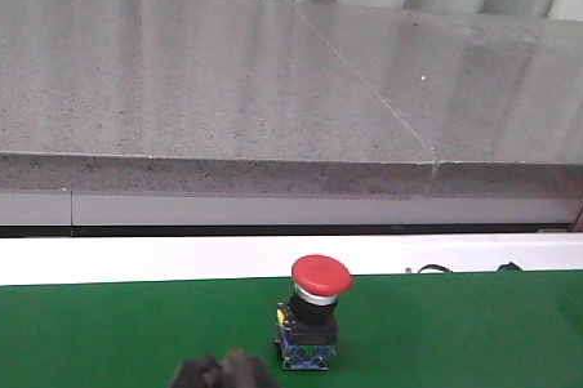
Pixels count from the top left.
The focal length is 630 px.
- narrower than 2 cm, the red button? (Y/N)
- N
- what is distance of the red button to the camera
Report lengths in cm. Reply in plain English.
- The scene depth at the red button is 39.2 cm.
